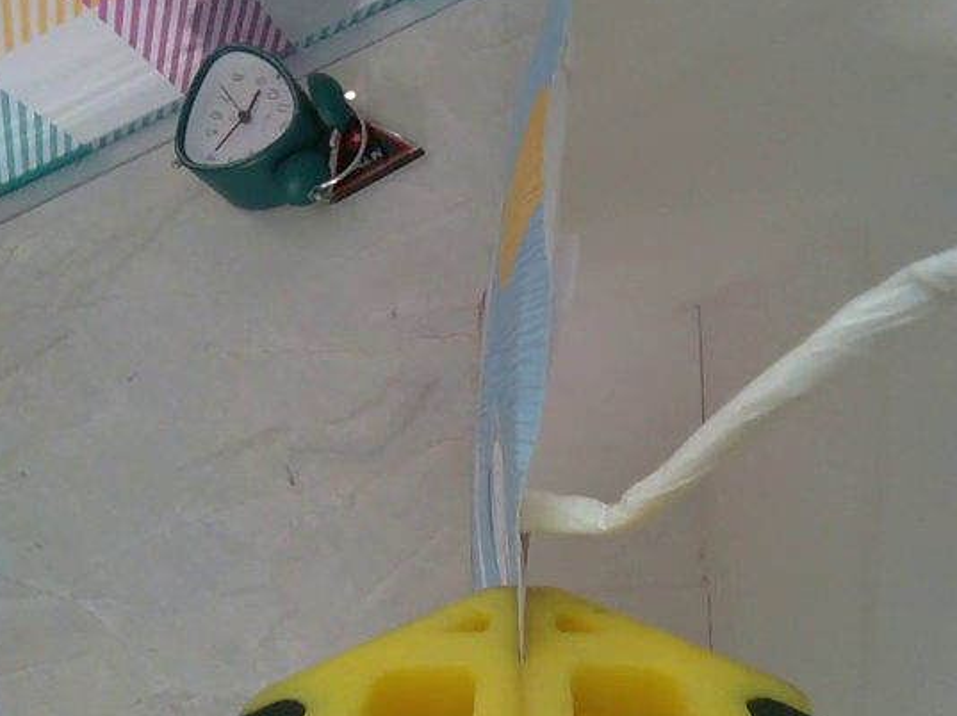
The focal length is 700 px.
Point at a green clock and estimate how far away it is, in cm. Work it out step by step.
Location: (253, 138)
Edge pixels: (185, 103), (333, 160)
Size in pixels = √((333 - 185)² + (160 - 103)²) = 159 px
Physical size ≈ 9.4 cm
Distance from the camera = focal length · physical size / size in pixels = 700 · 9.4 / 159 = 41.4 cm
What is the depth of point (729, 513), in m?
0.361
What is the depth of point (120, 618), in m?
0.416
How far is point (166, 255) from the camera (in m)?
0.467
